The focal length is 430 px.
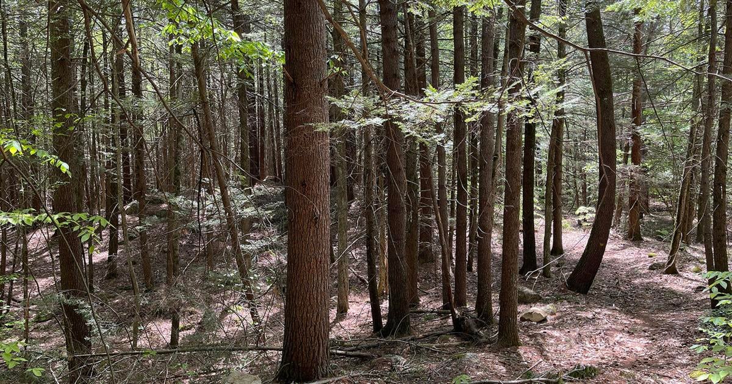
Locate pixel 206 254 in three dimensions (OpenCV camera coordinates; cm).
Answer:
(-287, 113, 780)

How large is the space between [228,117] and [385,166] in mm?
3391

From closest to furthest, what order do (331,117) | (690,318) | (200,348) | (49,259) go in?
(200,348)
(690,318)
(331,117)
(49,259)

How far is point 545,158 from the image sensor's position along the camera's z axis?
18484mm

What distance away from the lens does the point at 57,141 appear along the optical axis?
6.98 metres

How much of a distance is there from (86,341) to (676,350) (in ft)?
30.9

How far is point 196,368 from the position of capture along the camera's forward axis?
237 inches

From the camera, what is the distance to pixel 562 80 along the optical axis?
37.6ft

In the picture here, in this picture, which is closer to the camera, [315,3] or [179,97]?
[315,3]

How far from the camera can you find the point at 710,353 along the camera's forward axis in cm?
603

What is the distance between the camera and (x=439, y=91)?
614 cm

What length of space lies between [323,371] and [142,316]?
7590 millimetres

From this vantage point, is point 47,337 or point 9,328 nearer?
point 9,328

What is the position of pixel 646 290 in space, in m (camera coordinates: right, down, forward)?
(6.80, 2.39, 10.50)

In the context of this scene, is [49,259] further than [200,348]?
Yes

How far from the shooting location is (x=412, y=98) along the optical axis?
2.70 m

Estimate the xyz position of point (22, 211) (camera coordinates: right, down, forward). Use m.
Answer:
(-3.52, 0.20, 4.44)

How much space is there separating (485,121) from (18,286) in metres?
13.6

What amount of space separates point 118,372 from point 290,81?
434cm

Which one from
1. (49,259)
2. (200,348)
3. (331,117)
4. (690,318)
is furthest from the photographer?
(49,259)

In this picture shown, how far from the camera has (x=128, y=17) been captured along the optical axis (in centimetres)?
224

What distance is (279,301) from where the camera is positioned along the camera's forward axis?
1092 centimetres

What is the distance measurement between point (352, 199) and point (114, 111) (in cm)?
1227
